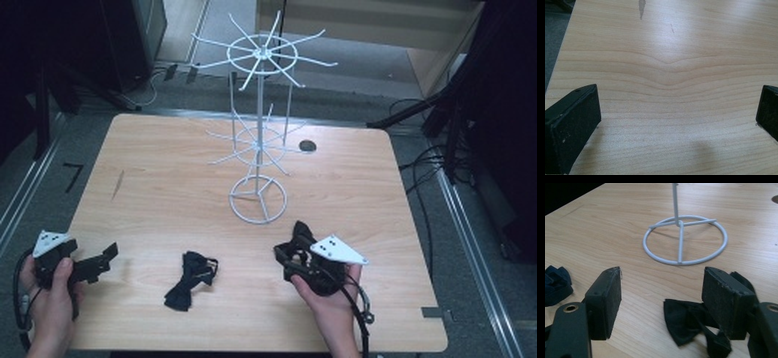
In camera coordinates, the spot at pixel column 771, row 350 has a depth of 0.054 m.
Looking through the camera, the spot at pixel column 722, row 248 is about 0.235 m away.
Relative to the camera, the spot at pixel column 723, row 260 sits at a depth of 0.224 m.
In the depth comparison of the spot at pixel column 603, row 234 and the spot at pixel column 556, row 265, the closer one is the spot at pixel column 556, row 265.
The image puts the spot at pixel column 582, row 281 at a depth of 0.226 m.
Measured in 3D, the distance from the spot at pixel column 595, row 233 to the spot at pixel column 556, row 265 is 0.103 m.
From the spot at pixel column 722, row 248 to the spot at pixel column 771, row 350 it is 0.197 m.
